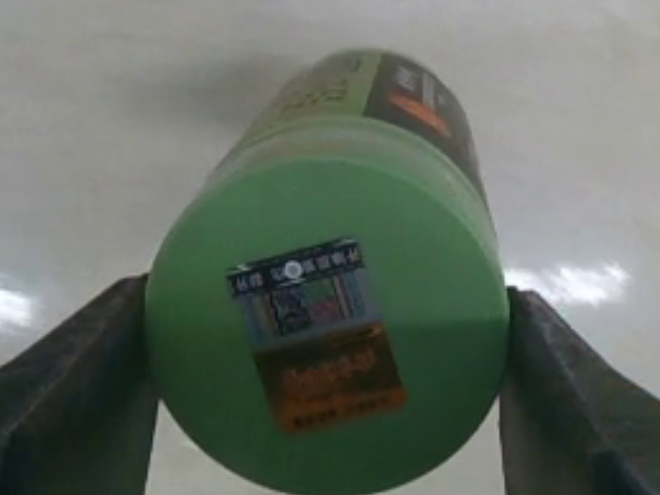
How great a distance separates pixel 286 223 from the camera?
0.129 metres

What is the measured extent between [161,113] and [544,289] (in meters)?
0.132

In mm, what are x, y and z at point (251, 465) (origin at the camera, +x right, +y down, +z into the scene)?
(-10, 29, 139)

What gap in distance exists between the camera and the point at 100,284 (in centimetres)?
28.6

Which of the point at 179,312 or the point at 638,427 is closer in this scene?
the point at 638,427

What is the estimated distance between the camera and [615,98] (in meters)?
0.305

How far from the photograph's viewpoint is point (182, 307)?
0.134 meters

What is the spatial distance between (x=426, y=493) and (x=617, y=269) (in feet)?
0.310

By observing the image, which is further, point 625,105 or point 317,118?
point 625,105

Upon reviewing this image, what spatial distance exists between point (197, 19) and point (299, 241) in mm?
159

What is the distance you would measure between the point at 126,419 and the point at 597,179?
219mm

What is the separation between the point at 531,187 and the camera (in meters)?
0.307

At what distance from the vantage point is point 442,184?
0.131 meters

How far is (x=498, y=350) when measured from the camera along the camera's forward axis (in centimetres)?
13.1

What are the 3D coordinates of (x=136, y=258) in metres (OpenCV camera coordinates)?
(-0.054, 0.003, 0.286)

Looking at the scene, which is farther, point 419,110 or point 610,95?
point 610,95

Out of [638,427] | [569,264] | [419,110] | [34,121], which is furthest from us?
[569,264]

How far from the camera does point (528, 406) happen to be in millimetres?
118

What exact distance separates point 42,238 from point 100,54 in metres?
0.053

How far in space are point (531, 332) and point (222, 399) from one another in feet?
0.140

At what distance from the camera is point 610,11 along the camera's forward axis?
29.8cm

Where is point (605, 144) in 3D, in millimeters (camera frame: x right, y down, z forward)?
(87, -33, 308)

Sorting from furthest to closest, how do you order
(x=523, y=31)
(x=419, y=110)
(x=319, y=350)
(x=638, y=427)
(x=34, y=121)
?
1. (x=523, y=31)
2. (x=34, y=121)
3. (x=419, y=110)
4. (x=319, y=350)
5. (x=638, y=427)
